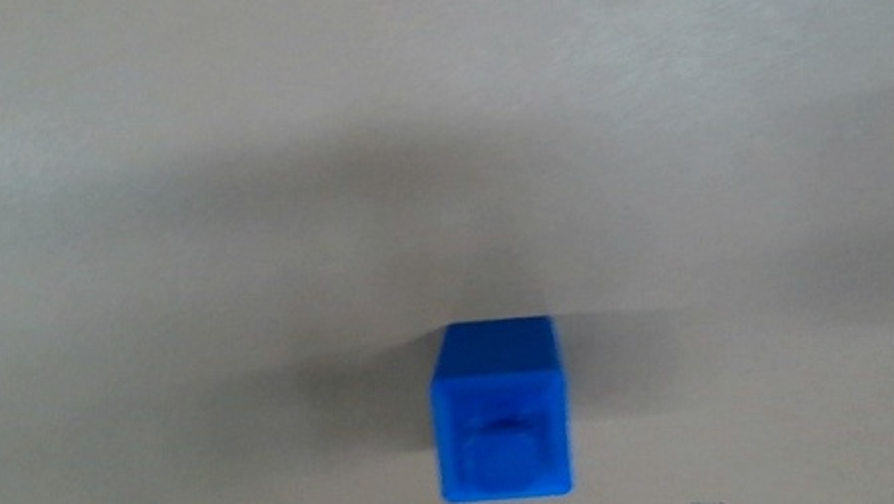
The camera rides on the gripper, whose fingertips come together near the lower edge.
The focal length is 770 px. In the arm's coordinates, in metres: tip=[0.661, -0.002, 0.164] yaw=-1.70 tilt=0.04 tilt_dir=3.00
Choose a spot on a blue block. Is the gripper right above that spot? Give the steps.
Blue block: pixel (498, 387)
Where the gripper would land: (497, 296)
Offset right in the image ≈ 0.003 m
Offset up in the image ≈ -0.014 m
Image right, in the arm's axes = (cos(yaw), sin(yaw)) = (cos(-1.70), sin(-1.70)) = (-0.129, -0.992)
Image up, in the arm's axes = (-sin(yaw), cos(yaw)) = (0.992, -0.129)
Move = offset right × image right + offset up × image up = 0.003 × (-0.129, -0.992) + (-0.014) × (0.992, -0.129) = (-0.014, -0.001) m
Target = tip + move = (0.661, -0.002) + (-0.014, -0.001) = (0.647, -0.003) m
Length of the move = √((-0.014)² + (-0.001)²) = 0.014 m
Lined up (within 0.02 m)? 0.014 < 0.02, so yes
